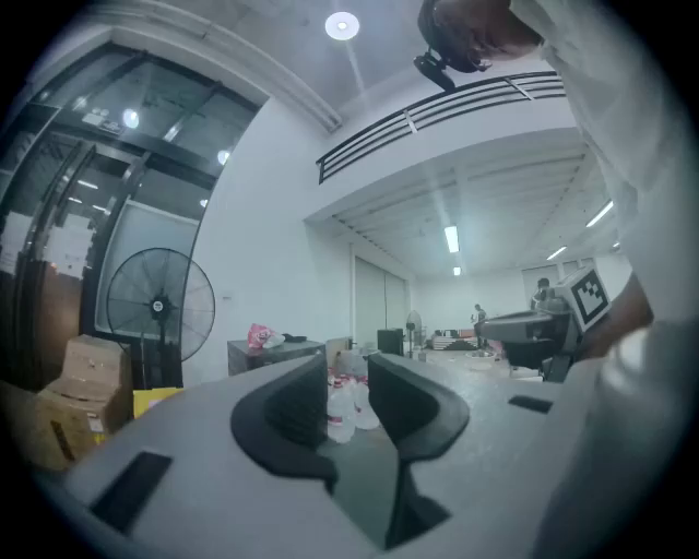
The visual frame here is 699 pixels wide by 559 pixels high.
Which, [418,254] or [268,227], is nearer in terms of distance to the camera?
[268,227]

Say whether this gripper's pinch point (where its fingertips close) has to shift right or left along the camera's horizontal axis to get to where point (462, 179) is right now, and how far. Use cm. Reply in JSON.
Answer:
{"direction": "right", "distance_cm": 142.3}

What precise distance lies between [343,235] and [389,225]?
89.1 cm

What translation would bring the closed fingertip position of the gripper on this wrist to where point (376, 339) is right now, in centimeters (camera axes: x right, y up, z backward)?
(60.5, -145.3, -371.4)

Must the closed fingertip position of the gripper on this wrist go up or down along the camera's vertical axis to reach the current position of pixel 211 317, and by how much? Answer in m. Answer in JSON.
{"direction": "down", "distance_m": 0.242}

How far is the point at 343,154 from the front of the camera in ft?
7.485

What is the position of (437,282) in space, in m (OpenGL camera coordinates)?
(3.545, -0.199, -6.276)

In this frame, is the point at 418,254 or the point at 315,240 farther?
the point at 418,254

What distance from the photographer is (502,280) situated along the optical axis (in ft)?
15.868

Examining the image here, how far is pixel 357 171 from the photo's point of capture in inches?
67.96

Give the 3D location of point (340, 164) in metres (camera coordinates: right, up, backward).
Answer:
(-0.172, 1.785, -2.278)

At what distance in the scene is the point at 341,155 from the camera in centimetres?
227.5

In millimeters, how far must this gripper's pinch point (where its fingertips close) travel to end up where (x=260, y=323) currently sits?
1818

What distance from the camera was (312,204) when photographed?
2131 mm

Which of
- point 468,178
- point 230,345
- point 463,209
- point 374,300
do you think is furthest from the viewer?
point 374,300

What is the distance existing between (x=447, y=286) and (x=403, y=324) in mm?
2441

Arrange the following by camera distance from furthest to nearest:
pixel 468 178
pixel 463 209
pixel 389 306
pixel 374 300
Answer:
pixel 389 306, pixel 374 300, pixel 463 209, pixel 468 178

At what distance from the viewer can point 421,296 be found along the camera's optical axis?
6.534m

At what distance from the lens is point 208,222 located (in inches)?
48.48

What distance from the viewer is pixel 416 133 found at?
132.3 cm

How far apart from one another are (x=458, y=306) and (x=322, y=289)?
223.91 inches

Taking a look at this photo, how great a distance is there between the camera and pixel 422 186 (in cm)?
190.4

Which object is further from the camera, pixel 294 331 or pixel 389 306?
pixel 389 306

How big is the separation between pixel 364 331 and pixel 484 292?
5088 mm

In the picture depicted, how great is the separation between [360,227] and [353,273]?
0.887 meters

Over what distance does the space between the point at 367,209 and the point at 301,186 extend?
108.0cm

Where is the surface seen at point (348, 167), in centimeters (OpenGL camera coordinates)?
(-2.7, 138.2, -183.1)
